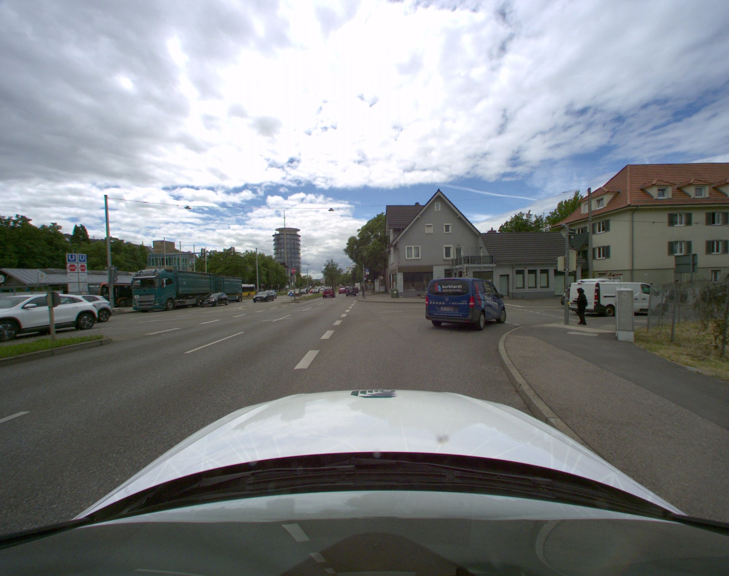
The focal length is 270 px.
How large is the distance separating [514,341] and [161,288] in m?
28.7

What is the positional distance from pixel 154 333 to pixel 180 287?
21467 mm

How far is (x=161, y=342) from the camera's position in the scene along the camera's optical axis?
7.79 meters

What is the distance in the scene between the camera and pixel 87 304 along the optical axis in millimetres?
12028

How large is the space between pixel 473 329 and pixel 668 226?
107ft

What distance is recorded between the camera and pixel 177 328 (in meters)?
10.7

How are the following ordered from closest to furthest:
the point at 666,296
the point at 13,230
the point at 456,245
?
the point at 666,296 < the point at 456,245 < the point at 13,230

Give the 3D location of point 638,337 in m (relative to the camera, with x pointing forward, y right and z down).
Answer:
(7.53, 7.43, 1.39)

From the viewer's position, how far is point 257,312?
1793 cm

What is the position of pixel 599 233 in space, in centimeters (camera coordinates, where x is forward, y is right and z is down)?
(3094, 2608, -596)

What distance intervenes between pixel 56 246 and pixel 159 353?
68.2 metres

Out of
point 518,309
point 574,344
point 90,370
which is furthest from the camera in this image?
point 518,309

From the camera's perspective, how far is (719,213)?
2771cm

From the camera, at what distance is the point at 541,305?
72.2ft

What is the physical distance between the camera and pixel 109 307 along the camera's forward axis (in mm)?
13063

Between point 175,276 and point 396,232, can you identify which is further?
point 396,232

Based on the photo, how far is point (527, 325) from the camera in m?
11.5

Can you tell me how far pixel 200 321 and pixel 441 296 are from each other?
11.6 m

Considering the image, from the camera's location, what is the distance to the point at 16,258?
40.5 meters

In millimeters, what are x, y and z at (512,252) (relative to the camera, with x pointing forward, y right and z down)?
(28405, 14842, -3463)

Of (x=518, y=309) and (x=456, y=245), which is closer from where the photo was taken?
(x=518, y=309)

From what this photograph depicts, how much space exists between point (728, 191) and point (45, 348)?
167 feet

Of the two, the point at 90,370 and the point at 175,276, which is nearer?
the point at 90,370
